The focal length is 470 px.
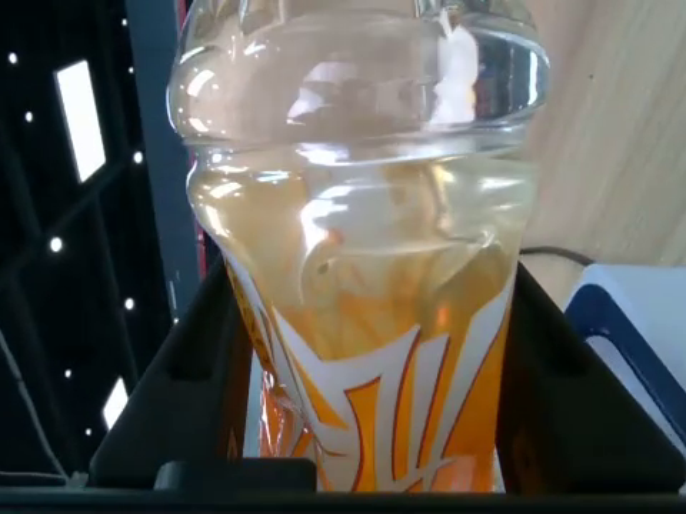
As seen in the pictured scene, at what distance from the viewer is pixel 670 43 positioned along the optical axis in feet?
0.796

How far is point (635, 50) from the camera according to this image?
0.887 ft

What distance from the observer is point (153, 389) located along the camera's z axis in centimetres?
7.6

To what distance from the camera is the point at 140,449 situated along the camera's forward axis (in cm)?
6.6

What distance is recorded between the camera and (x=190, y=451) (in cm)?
6.6

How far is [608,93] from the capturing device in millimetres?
293

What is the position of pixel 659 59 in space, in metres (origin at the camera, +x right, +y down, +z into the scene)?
(0.165, -0.104, 0.250)

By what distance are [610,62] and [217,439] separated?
0.324 m

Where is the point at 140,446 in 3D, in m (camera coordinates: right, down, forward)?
(-0.029, 0.028, 0.067)

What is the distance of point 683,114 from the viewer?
0.230m

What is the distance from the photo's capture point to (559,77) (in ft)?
1.169

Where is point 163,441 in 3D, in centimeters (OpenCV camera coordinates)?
(-2.6, 2.7, 6.7)

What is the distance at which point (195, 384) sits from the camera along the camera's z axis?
0.252 feet
